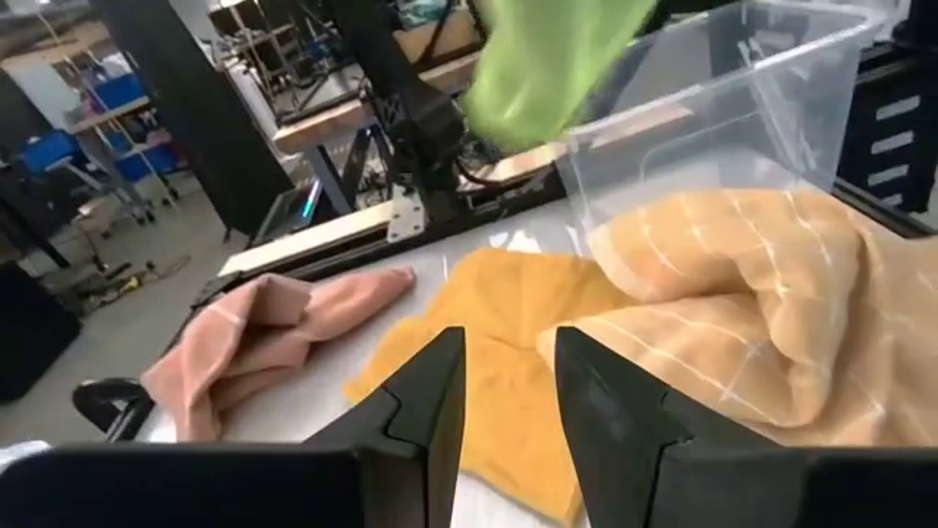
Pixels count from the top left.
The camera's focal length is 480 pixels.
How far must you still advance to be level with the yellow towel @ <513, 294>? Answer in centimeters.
32.5 cm
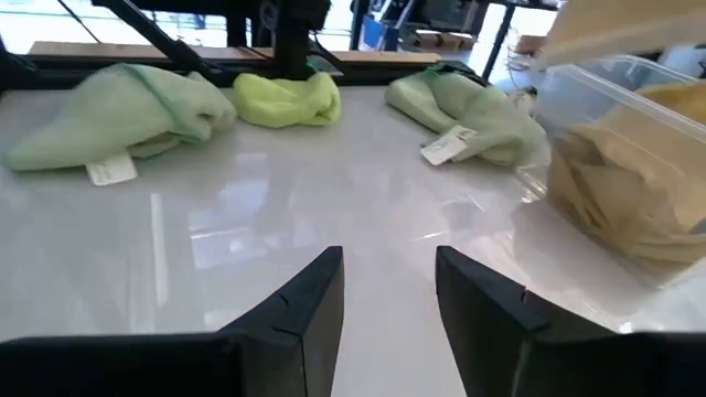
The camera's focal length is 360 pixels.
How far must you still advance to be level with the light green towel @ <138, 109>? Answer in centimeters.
23.7 cm
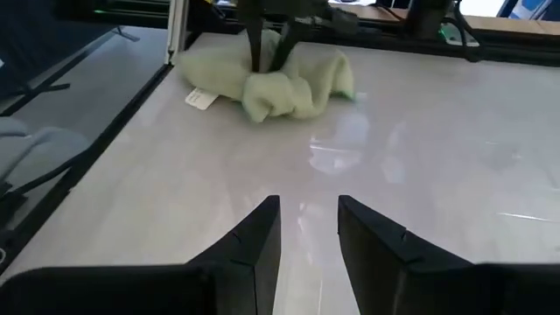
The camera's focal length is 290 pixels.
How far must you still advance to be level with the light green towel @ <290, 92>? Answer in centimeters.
21.2 cm
